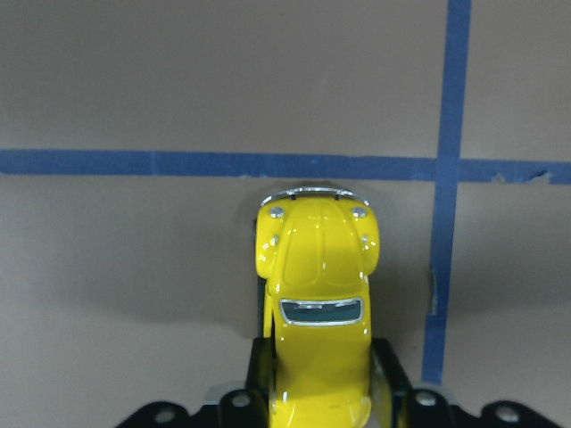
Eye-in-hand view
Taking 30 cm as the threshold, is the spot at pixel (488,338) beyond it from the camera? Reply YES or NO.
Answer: NO.
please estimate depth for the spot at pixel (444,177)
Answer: 17.3 cm.
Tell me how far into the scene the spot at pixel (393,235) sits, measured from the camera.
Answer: 17.5 cm.
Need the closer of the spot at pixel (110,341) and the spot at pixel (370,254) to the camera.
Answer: The spot at pixel (370,254).
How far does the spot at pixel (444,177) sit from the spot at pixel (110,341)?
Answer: 15.5 cm.
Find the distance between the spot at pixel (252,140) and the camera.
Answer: 16.4 cm.
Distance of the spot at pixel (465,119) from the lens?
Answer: 17.0 cm.
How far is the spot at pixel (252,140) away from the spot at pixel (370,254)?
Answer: 6.4 cm.
